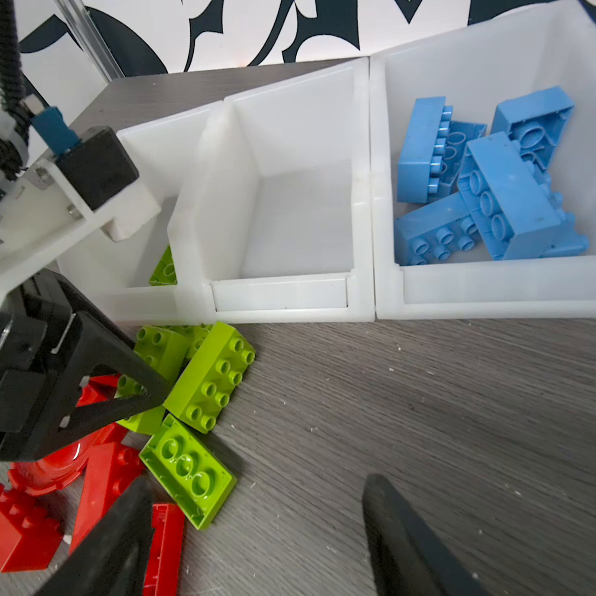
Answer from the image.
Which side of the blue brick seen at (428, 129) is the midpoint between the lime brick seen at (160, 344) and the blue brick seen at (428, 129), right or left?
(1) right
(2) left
2
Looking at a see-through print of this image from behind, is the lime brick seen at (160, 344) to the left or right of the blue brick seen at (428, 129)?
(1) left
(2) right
2
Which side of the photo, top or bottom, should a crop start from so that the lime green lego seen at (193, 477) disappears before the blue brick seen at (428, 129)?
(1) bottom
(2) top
1
